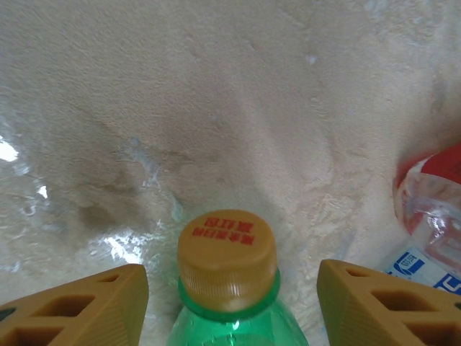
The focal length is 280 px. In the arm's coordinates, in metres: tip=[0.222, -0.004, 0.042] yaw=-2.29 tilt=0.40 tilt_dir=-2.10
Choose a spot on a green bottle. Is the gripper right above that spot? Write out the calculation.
Green bottle: pixel (229, 325)
Spot straight below the gripper: (230, 273)
Offset right in the image ≈ -0.006 m
Offset up in the image ≈ -0.005 m
Image right, in the arm's axes = (cos(yaw), sin(yaw)) = (cos(-2.29), sin(-2.29)) = (-0.659, -0.752)
Image up, in the arm's axes = (-sin(yaw), cos(yaw)) = (0.752, -0.659)
Move = offset right × image right + offset up × image up = -0.006 × (-0.659, -0.752) + (-0.005) × (0.752, -0.659) = (0.000, 0.008) m
New position = tip + move = (0.222, -0.004) + (0.000, 0.008) = (0.222, 0.004) m
Length of the move = √(0.000² + 0.008²) = 0.008 m
Lined up (within 0.02 m)? 0.008 < 0.02, so yes
